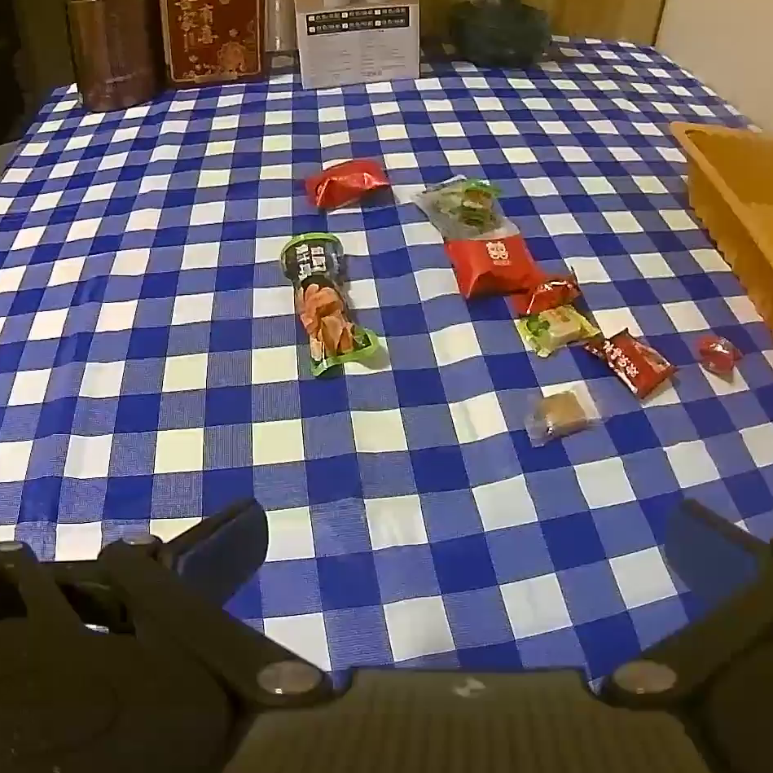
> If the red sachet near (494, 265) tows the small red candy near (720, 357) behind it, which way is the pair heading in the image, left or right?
left
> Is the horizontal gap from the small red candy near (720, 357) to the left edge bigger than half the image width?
yes
